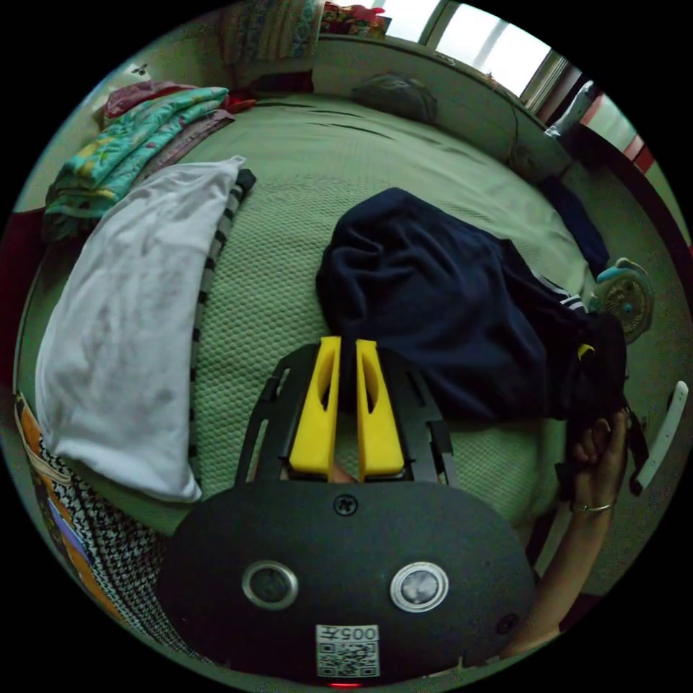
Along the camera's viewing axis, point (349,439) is 14.9 cm out.
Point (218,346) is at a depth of 14.4 cm.
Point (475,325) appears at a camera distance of 19.6 cm.
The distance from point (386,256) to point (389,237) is 2.6 cm.
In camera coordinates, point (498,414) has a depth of 18.0 cm.
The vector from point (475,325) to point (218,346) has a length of 25.1 cm.
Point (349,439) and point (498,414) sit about 16.5 cm from each other.
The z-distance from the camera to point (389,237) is 19.4 cm.
